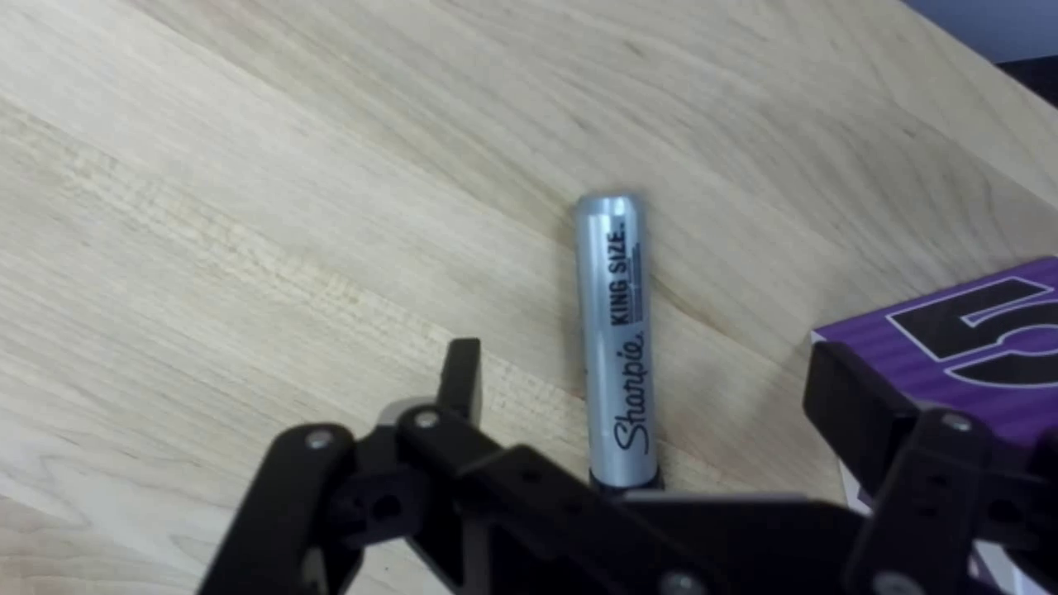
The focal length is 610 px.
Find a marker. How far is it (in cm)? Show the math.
Location: (612, 221)
Opposite edges: (583, 345), (649, 340)
Size in pixels = √((649 - 583)² + (345 - 340)²) = 66 px
Physical size ≈ 1.9 cm
Distance = focal length × physical size / size in pixels = 610 × 1.9 / 66 = 17.6 cm
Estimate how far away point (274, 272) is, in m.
0.189
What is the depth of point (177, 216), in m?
0.184
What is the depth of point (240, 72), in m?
0.173
